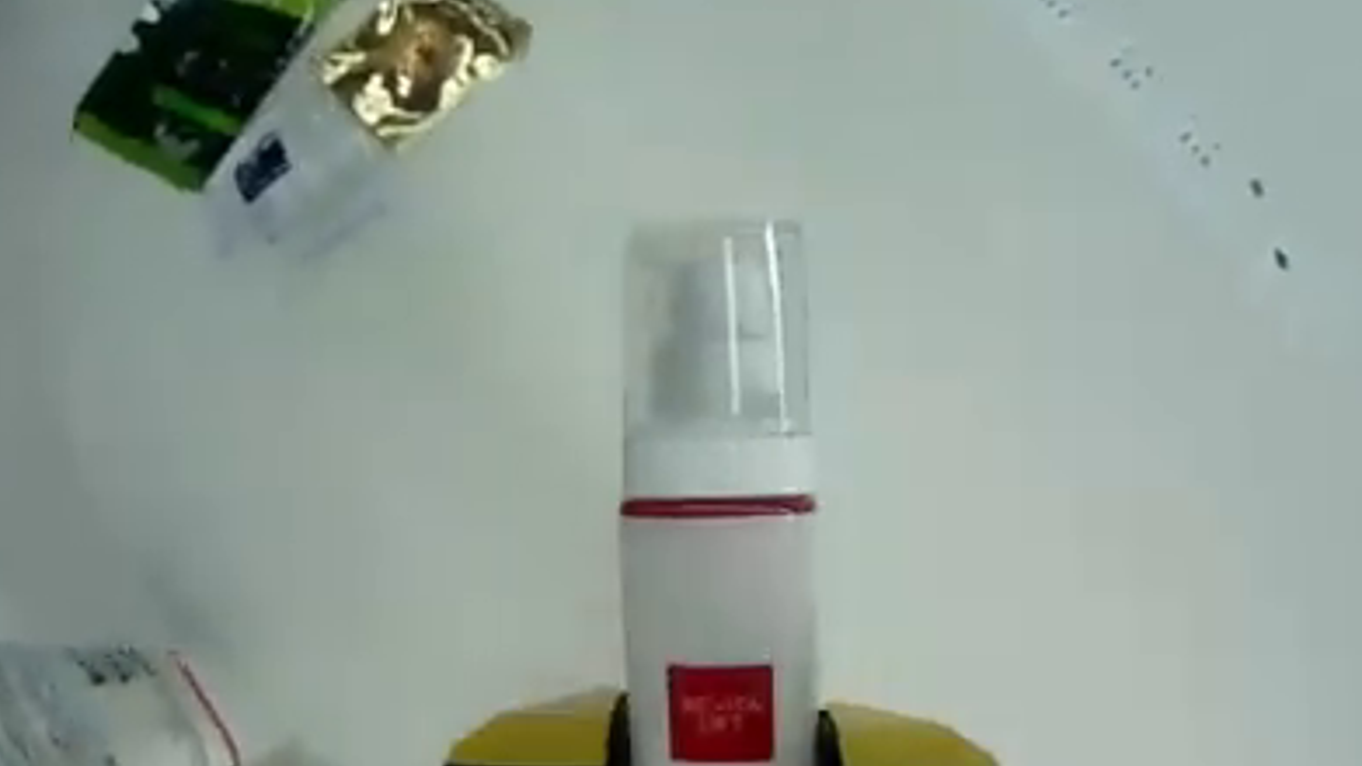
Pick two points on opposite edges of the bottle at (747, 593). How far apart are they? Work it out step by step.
Actual size ≈ 2.8 cm
Edges: (621, 593), (816, 593)
Apparent size = 816 - 621 = 195 px
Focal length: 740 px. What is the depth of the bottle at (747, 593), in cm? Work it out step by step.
Depth = focal length × actual size / apparent size = 740 × 2.8 / 195 = 10.6 cm
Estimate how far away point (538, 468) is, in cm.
19.5
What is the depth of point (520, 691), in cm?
17.8
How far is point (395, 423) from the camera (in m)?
0.194
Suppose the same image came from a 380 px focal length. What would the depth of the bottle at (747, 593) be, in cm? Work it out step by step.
Depth = focal length × actual size / apparent size = 380 × 2.8 / 195 = 5.5 cm
